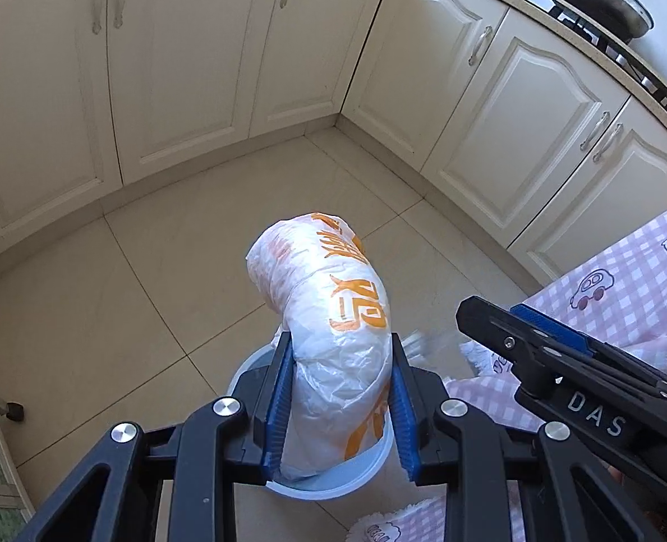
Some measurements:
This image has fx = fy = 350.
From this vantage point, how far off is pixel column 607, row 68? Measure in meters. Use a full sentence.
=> The distance between the lens and pixel column 607, row 68 is 0.550 m.
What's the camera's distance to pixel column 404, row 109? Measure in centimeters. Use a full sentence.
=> Looking through the camera, pixel column 404, row 109 is about 106.9 cm away.
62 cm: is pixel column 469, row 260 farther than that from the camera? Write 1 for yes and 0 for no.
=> 1
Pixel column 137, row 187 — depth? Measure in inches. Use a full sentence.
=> Pixel column 137, row 187 appears at a camera distance of 32.6 in.
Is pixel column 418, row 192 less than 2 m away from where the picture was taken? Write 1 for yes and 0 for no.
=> 1
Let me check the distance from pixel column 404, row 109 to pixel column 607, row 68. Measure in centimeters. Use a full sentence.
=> The actual distance between pixel column 404, row 109 and pixel column 607, row 68 is close to 68.7 cm.
